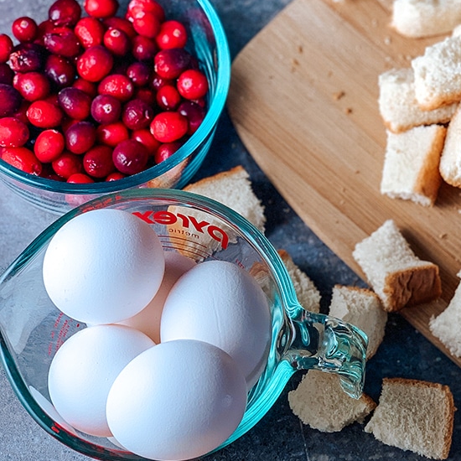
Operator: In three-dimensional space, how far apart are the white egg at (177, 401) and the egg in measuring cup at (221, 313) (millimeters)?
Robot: 41
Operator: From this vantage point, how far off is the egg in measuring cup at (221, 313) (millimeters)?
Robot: 502
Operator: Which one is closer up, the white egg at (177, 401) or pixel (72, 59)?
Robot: white egg at (177, 401)
